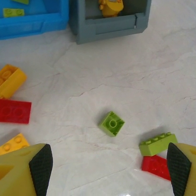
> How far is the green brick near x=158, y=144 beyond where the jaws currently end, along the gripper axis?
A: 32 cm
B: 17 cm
B: 17 cm
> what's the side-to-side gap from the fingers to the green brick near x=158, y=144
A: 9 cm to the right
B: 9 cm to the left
A: 9 cm to the right
